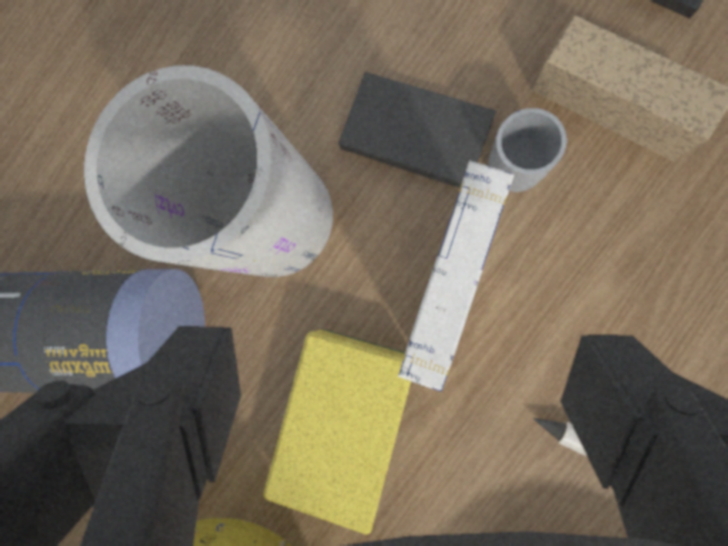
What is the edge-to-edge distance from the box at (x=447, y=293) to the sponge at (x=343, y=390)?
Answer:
Around 0.004 metres
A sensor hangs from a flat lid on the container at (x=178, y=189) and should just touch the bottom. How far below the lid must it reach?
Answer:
Around 0.104 metres
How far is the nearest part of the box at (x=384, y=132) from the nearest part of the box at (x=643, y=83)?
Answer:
Around 0.024 metres
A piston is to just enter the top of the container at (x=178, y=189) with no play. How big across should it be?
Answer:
Around 0.061 metres
